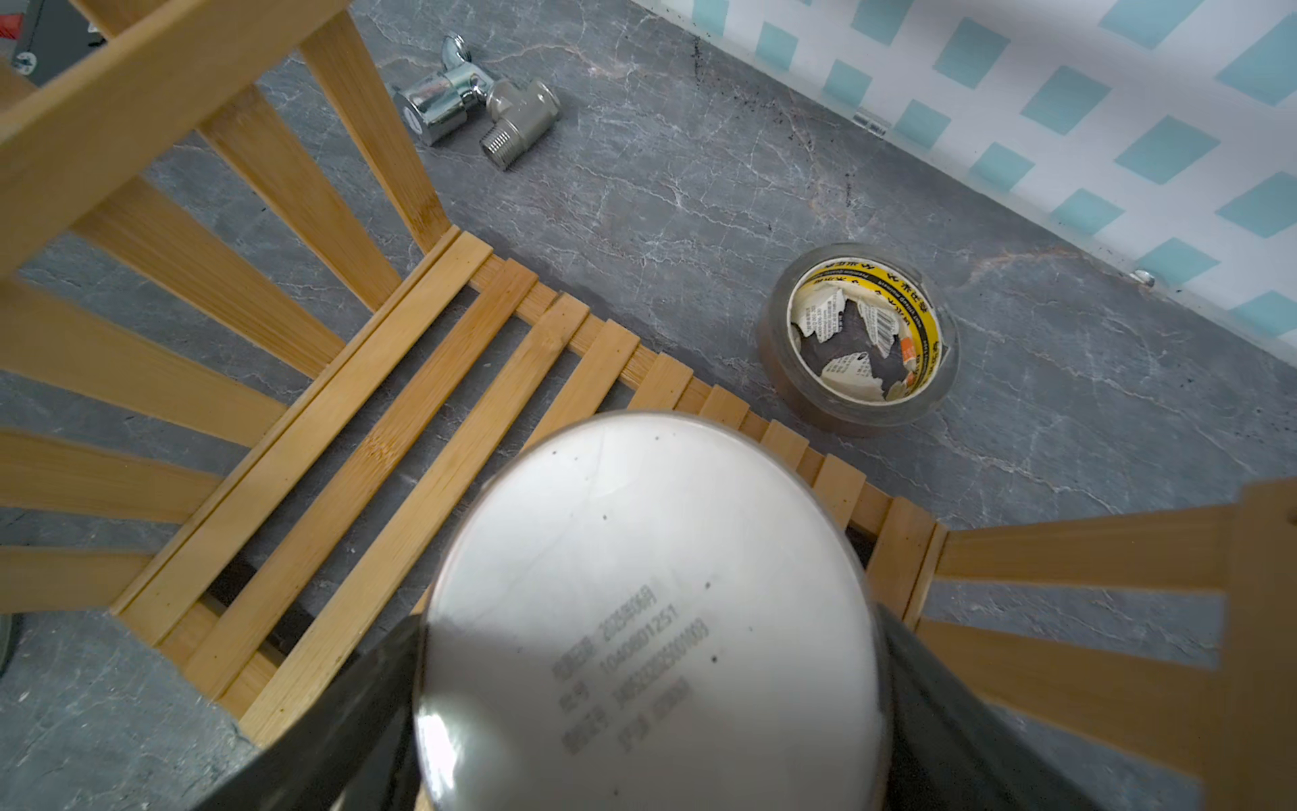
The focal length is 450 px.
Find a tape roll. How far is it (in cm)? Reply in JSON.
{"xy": [853, 265], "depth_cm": 25.8}
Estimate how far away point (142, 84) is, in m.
0.113
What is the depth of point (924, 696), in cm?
6.8
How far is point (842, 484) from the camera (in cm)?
21.5
